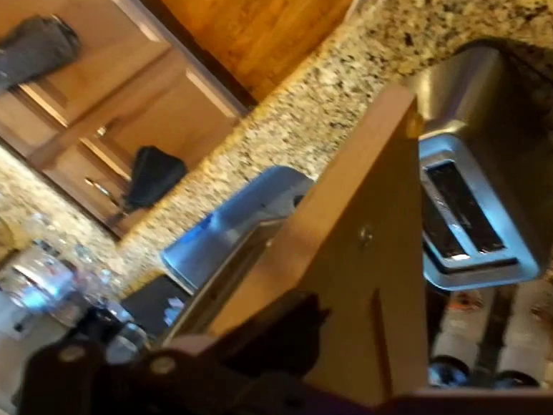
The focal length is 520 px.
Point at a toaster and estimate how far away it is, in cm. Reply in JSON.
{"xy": [492, 172], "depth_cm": 61.9}
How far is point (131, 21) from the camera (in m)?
2.054
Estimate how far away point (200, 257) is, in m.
1.500
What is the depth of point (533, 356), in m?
0.869
